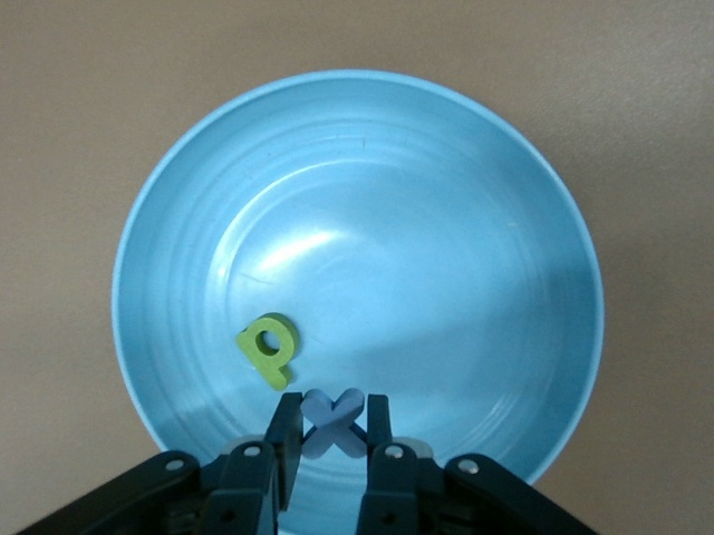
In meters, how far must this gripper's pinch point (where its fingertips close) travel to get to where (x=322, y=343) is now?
0.045

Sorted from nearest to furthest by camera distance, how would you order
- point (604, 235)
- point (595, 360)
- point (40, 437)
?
point (595, 360)
point (604, 235)
point (40, 437)

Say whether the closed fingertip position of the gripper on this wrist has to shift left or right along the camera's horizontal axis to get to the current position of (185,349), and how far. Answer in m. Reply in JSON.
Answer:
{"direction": "left", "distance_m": 0.071}

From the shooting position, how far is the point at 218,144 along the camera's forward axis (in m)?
0.175

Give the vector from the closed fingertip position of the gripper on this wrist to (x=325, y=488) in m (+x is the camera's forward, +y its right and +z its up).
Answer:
(0.038, -0.006, -0.040)

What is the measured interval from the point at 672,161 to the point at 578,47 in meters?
0.062

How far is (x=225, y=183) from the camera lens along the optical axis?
0.186m

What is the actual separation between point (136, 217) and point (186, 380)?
78mm

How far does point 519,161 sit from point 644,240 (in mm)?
72

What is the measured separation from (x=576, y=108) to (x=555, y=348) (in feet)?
0.331

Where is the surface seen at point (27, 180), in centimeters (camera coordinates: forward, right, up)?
(20.5, -15.9, 4.4)

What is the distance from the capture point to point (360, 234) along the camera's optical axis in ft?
0.623

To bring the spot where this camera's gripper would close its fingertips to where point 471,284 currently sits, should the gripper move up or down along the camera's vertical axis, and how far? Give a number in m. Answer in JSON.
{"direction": "up", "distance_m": 0.057}

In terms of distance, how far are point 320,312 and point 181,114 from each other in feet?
0.360

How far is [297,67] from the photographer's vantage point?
0.187 m

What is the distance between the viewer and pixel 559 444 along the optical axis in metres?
0.172

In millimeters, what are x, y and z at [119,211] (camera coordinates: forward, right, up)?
(203, -114, 29)

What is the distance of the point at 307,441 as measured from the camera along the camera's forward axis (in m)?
0.156

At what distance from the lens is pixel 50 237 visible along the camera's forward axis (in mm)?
208

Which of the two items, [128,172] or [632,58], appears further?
[128,172]

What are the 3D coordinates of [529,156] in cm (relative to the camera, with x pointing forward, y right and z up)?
(15.9, 6.2, 4.3)

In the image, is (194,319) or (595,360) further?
(194,319)

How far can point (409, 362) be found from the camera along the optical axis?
0.195 m

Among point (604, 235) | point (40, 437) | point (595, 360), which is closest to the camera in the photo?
point (595, 360)

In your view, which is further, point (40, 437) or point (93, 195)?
point (40, 437)

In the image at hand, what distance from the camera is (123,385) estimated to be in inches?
8.52
